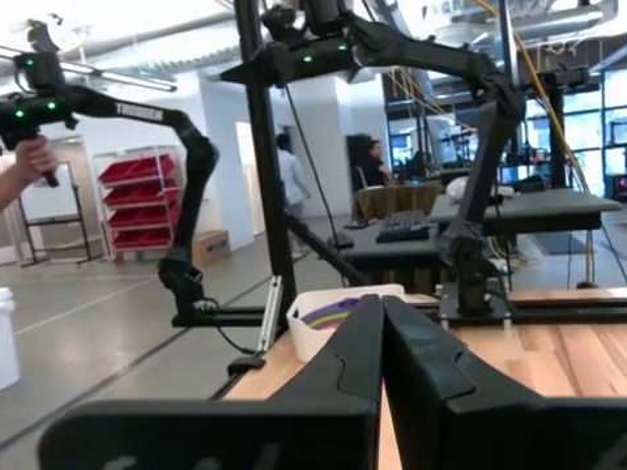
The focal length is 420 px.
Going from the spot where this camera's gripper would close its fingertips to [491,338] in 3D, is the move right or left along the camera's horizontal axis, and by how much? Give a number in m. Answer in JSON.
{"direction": "right", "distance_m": 0.277}

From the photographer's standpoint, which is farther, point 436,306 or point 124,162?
point 124,162

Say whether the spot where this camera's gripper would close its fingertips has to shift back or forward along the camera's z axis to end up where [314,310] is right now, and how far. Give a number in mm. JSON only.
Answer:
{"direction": "forward", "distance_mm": 626}

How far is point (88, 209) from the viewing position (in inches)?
226.93

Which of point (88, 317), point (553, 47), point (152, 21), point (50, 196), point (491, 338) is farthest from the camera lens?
point (50, 196)

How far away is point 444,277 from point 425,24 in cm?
453.9

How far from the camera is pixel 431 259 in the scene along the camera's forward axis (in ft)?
3.65

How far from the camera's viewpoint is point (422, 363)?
7.0 cm

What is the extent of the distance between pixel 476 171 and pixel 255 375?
0.51 meters

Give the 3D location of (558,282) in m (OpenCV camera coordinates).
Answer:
(1.786, 0.349, 2.961)

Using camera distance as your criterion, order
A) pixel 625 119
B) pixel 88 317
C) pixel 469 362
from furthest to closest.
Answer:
pixel 625 119 > pixel 88 317 > pixel 469 362

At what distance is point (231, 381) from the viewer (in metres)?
0.67

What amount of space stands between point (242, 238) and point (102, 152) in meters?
2.05

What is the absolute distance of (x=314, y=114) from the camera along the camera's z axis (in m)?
5.15

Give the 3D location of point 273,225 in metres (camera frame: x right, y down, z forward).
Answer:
(-0.074, -0.018, 0.815)

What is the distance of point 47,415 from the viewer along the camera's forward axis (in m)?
2.28

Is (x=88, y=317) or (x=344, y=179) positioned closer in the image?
(x=88, y=317)

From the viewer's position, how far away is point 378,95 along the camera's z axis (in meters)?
4.99

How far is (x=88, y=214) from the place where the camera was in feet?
18.96

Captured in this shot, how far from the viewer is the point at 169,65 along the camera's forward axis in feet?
16.60

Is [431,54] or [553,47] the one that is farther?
[553,47]

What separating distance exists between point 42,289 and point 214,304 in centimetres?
517.3

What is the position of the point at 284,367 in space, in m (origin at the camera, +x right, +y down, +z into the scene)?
(-0.046, 0.214, 0.687)

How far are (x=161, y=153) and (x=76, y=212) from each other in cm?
143.9

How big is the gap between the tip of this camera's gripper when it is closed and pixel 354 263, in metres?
1.06

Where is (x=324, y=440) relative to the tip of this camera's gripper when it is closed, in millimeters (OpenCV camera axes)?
(-17, -2, -72)

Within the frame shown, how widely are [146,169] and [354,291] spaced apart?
5128mm
